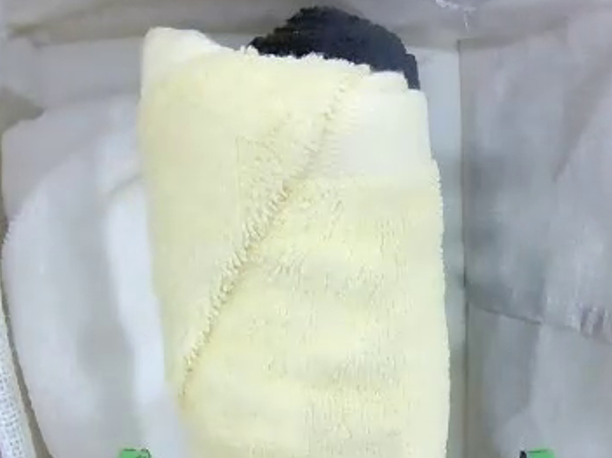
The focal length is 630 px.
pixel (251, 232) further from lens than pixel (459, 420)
no
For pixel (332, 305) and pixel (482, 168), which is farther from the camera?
pixel (482, 168)
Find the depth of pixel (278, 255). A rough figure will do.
around 14 centimetres
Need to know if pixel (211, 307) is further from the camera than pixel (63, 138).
no
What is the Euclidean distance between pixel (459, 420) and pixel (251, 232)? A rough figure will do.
around 23 centimetres
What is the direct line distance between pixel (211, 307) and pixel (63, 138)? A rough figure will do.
around 14 centimetres
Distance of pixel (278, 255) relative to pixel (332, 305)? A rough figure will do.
around 2 centimetres
